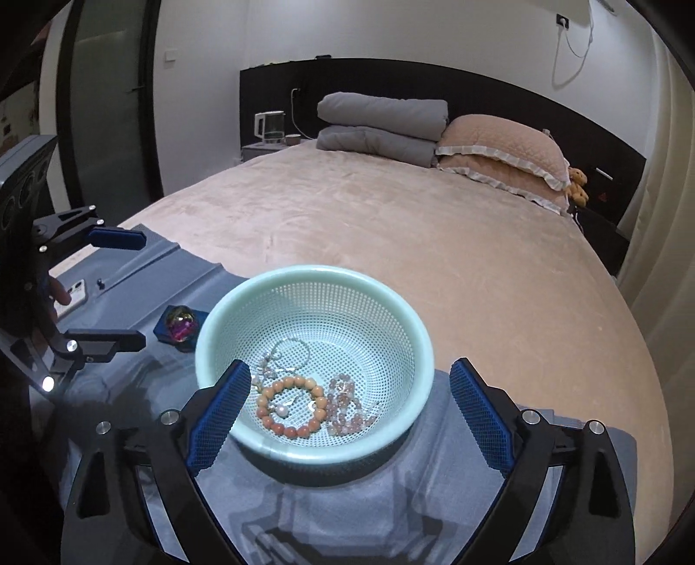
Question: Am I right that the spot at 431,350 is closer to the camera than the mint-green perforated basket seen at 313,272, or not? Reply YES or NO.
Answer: YES

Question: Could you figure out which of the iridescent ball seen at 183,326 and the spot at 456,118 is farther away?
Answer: The spot at 456,118

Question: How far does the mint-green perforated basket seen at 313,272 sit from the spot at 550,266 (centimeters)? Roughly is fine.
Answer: About 57 centimeters

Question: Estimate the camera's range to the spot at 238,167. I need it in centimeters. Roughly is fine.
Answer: About 91 centimeters

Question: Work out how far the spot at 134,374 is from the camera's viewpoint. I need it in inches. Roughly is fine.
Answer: About 9 inches

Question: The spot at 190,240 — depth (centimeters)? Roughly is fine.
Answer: About 47 centimeters

